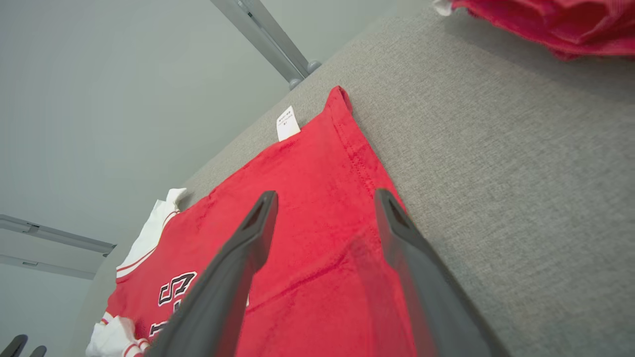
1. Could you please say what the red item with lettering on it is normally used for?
Wearing as clothing.
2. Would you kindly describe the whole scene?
A piece of red fabric with white parts and dark-and-white lettering lies on a grey textured surface, with the dark fingers of a gripper in front of it. More red fabric is bunched up in the top right corner. A plain, pale grey area with metallic strips is visible beyond the surface.
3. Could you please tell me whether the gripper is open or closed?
It is open.
4. Range to the spot at pixel (55,261) in m? Just the number.
0.769
